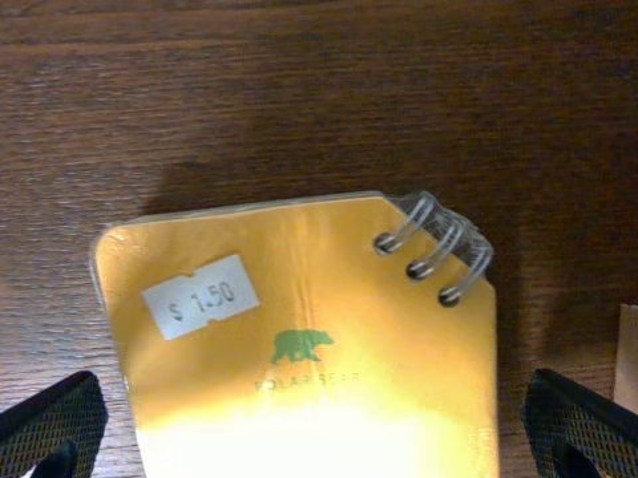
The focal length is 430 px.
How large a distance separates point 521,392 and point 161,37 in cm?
12.2

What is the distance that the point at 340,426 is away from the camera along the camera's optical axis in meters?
0.10

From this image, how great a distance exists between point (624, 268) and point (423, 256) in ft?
0.18

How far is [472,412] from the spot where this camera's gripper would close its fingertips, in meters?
0.04

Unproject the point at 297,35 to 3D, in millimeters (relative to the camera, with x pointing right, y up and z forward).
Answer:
(-5, 45, 94)

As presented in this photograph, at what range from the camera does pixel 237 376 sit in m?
0.09

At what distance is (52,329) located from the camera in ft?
0.35

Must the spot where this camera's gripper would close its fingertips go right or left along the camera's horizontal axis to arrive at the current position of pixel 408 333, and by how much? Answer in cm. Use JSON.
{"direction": "right", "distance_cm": 2.0}

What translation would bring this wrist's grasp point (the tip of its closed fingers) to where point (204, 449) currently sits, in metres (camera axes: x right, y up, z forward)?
(-0.025, -0.013, 0.000)

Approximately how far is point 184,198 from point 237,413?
1.97 inches

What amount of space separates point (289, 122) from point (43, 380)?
0.09m

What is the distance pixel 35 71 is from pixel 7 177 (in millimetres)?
25

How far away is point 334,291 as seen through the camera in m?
0.09

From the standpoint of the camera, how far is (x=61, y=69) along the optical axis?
0.314ft

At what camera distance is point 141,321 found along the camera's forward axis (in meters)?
0.09

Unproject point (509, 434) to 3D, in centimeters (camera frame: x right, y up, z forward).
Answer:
(5.1, -5.2, 11.3)

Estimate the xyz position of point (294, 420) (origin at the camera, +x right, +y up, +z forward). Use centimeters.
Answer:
(-0.5, -4.0, 9.4)

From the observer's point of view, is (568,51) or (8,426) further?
(568,51)

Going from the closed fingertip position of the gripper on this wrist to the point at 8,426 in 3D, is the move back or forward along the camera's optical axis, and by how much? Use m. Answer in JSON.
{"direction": "back", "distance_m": 0.027}

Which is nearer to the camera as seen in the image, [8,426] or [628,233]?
[8,426]

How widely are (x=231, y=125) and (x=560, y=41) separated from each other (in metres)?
0.07

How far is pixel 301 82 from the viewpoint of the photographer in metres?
0.10

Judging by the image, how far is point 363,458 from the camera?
0.314 ft

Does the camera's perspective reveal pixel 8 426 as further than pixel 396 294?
No

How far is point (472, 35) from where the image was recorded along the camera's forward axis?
9.4 centimetres
